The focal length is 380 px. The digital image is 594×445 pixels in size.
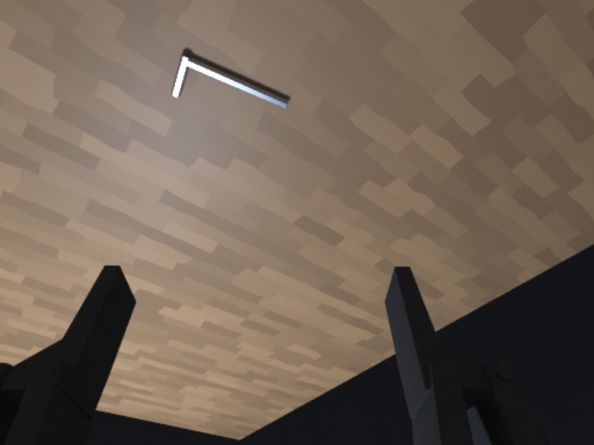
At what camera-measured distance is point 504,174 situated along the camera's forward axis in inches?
13.56

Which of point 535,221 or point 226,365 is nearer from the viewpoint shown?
point 535,221

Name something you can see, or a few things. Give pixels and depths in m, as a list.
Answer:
- hex key (221, 77): 0.269 m

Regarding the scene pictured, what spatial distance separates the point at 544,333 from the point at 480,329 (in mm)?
314

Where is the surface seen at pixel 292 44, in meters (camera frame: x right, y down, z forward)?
(-0.003, -0.123, 0.262)

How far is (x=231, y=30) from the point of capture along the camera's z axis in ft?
0.835

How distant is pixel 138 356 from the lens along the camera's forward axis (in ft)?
1.785

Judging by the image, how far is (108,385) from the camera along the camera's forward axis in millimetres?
603

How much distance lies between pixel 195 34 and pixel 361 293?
0.330 meters

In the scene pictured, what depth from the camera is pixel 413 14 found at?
0.251 meters

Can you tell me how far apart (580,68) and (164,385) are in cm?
65.4

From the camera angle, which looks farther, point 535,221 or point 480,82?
point 535,221

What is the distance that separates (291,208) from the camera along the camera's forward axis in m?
0.363

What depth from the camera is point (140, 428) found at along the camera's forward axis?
92.32 inches

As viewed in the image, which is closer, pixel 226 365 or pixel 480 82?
pixel 480 82

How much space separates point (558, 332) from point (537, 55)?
6.168 feet

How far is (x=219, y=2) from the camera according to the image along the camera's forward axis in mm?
243

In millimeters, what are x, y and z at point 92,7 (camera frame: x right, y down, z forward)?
(-131, -137, 242)
